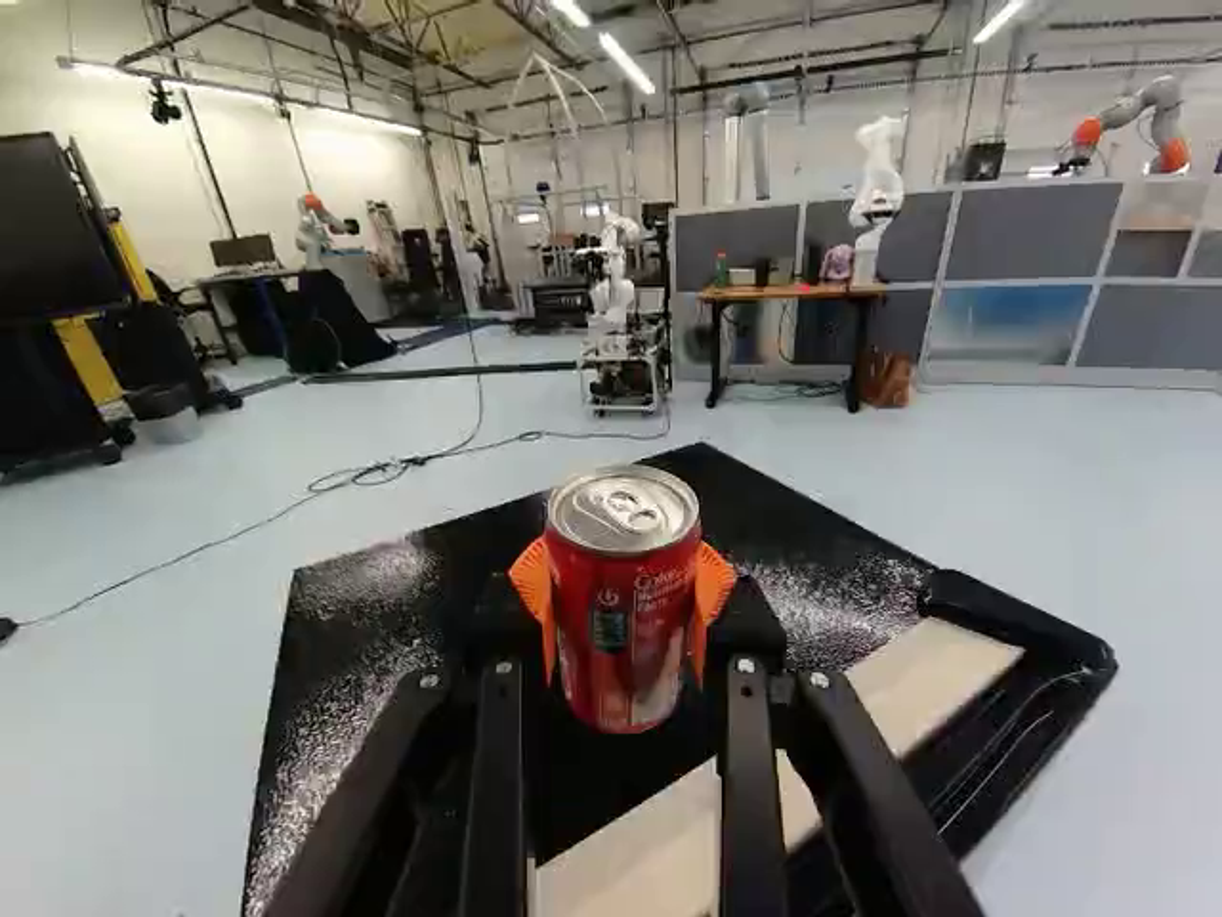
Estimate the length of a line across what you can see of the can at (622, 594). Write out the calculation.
Real size ≈ 11.3 cm
Edges: (622, 467), (622, 732)
Size in pixels = 732 - 467 = 265 px
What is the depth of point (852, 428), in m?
2.652
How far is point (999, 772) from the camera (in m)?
0.240
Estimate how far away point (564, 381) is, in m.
3.863
